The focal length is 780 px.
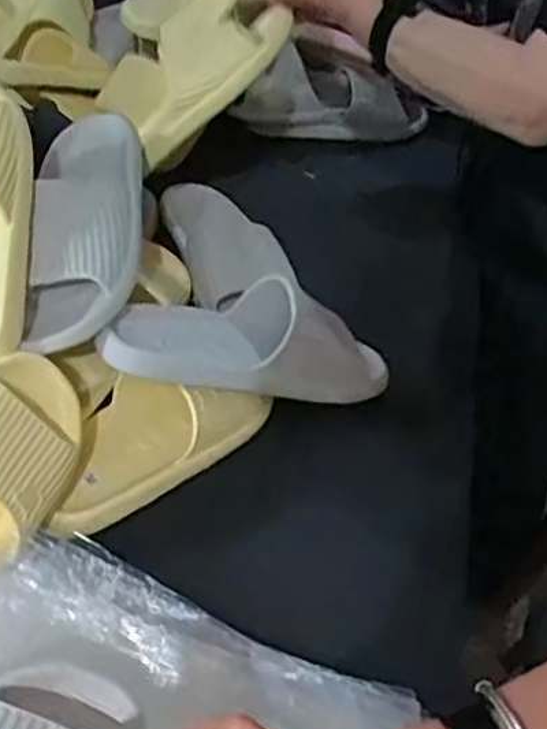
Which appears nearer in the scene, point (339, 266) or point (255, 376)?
point (255, 376)

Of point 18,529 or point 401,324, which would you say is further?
point 401,324

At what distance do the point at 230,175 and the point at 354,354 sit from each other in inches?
18.13

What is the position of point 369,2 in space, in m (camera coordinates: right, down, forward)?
(0.100, -0.376, 0.800)

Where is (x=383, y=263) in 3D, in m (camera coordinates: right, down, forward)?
(0.143, -0.132, 1.014)

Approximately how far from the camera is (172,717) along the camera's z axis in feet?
1.569

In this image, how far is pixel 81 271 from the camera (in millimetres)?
617

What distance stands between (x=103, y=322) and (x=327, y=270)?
514 mm

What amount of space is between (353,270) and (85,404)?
50.8cm

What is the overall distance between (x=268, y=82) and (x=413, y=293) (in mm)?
367

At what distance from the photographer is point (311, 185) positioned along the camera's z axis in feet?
3.393

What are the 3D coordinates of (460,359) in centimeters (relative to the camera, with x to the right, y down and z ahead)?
(25.4, -0.8, 106.3)

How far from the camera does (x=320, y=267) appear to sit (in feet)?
3.569

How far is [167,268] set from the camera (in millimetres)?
803

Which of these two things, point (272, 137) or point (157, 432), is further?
point (272, 137)

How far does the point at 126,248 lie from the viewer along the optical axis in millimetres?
640

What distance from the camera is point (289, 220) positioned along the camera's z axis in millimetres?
1067

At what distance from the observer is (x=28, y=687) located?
431 mm

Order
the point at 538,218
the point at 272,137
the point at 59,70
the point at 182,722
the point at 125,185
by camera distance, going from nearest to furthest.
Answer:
1. the point at 182,722
2. the point at 125,185
3. the point at 538,218
4. the point at 59,70
5. the point at 272,137

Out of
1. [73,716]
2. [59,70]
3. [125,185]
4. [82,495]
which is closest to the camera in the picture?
[73,716]

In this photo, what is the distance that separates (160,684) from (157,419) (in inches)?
9.09

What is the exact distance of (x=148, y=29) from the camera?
1.101 meters

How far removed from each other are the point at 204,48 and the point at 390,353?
0.488 meters
